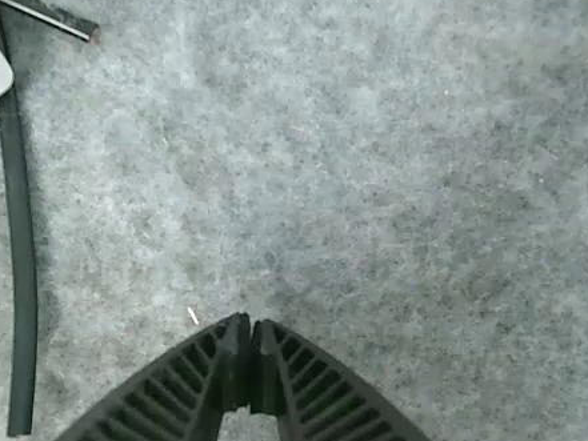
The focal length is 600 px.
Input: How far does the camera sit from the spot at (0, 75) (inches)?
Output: 5.5
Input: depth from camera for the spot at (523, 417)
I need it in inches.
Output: 5.2
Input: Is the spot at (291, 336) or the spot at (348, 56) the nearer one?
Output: spot at (291, 336)
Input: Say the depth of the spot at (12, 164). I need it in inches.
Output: 5.5
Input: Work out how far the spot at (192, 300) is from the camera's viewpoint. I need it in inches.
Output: 5.4
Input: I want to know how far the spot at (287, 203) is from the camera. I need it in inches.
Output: 5.5
